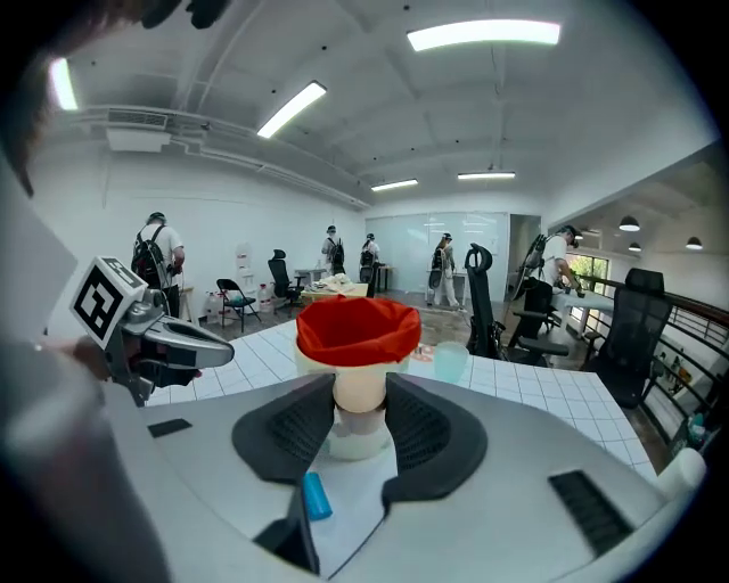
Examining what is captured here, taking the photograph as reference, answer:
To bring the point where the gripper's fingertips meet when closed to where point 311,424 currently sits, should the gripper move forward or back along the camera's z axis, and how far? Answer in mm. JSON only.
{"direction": "back", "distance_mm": 31}

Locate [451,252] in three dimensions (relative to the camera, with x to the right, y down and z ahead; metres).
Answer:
(1.970, -0.785, 3.482)

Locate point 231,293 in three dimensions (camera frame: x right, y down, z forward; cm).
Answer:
(-224.4, 9.1, 256.8)

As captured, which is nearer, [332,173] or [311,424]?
[311,424]

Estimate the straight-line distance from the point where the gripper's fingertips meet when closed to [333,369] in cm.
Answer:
8.1

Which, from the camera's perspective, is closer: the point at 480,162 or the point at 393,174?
the point at 480,162

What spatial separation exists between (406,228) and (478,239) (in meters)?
2.03

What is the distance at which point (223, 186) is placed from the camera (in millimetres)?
2421

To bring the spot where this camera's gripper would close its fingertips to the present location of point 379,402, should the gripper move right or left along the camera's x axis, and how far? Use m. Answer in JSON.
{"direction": "right", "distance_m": 0.019}

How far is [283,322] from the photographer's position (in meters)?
2.70

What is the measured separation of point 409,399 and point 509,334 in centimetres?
299.7

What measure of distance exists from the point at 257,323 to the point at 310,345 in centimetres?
294.9

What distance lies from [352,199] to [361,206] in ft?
2.55

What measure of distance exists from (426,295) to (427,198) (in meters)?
2.71

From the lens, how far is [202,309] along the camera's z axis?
92.22 inches

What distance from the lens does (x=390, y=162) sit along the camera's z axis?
3.89m

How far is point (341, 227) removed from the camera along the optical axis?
488.6cm

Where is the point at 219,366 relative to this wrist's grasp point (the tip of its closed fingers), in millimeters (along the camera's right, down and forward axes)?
(-162, 40, 53)

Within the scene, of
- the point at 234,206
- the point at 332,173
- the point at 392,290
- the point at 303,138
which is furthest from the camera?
the point at 392,290

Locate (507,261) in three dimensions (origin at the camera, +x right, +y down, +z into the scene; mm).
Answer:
(3579, -656, 3465)

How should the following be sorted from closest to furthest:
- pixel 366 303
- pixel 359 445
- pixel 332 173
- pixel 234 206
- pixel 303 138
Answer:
pixel 359 445 → pixel 366 303 → pixel 234 206 → pixel 303 138 → pixel 332 173

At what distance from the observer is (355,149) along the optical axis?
3.60 meters

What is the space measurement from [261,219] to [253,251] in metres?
0.69

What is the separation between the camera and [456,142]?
9.510 feet

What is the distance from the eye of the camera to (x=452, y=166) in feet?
11.83

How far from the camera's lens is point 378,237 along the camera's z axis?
533.1cm

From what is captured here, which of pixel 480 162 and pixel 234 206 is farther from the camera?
pixel 480 162
